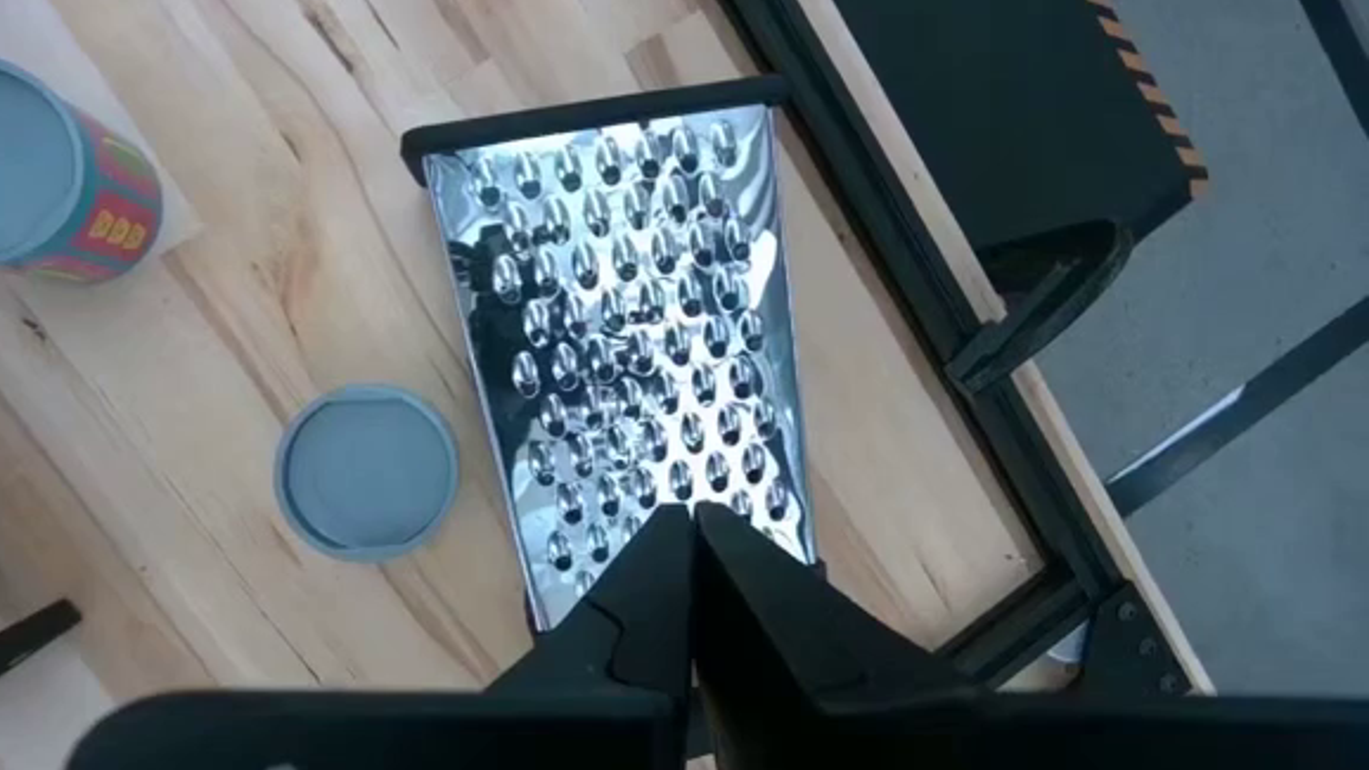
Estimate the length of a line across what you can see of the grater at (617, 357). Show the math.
Real size ≈ 11.0 cm
Edges: (477, 379), (793, 330)
Apparent size = √((793 − 477)² + (379 − 330)²) = 320 px
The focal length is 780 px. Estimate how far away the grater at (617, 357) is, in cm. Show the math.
Depth = focal length × real size ÷ apparent size = 780 × 11.0 ÷ 320 = 26.8 cm
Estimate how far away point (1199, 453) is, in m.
1.364
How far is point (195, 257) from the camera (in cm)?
30.1
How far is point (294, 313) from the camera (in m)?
0.308
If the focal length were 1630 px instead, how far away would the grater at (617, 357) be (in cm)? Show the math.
Depth = focal length × real size ÷ apparent size = 1630 × 11.0 ÷ 320 = 56.0 cm
